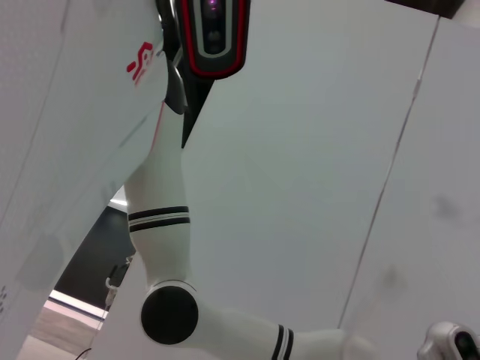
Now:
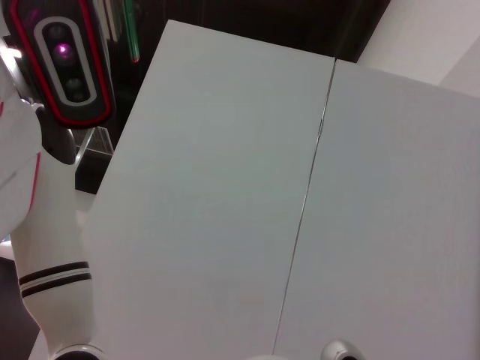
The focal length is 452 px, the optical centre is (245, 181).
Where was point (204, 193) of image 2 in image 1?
[288, 148]
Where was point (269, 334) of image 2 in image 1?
[342, 291]
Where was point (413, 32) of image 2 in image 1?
out of view
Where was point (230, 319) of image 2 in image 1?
[305, 273]
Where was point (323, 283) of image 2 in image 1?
[402, 249]
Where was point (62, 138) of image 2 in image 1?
[175, 86]
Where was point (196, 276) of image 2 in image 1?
[275, 228]
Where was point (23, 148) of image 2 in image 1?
[154, 95]
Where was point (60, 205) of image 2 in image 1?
[171, 150]
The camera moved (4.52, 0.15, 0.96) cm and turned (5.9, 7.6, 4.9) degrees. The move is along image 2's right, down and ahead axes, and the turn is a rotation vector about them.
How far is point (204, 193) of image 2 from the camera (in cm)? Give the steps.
Same point in image 1: (288, 148)
Lens distortion: small
With the camera's turn undone = (288, 148) rotated by (-5.9, -7.6, -4.9) degrees = (227, 194)
Disparity in x = 227 - 204 = 23 px
Pixels from centre = 227 - 245 = -18 px
Depth = (focal length * move right - pixels from centre * move ahead) / disparity = (452 * 4.52 - (-18) * 0.96) / 23 = (2043.04 - (-17.28)) / 23 = 2060.32 / 23 = 89.6 cm
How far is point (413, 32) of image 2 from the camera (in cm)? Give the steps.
Same point in image 1: out of view, so can't triangulate
Estimated depth ~ 238.4 cm
